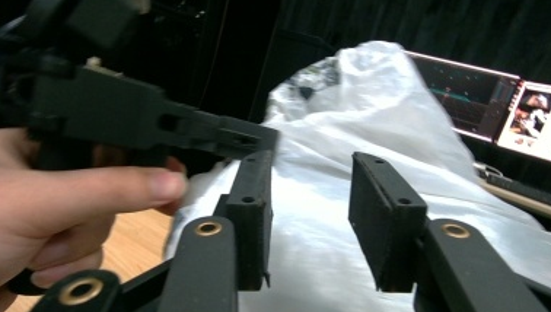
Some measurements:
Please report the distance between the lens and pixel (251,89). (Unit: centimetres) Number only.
148.4
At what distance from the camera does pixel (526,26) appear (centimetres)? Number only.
162.2
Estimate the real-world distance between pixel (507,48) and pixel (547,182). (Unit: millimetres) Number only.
738
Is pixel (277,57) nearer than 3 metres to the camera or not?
Yep
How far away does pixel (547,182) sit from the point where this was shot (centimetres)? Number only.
158.5
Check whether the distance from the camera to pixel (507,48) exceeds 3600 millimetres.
Nope
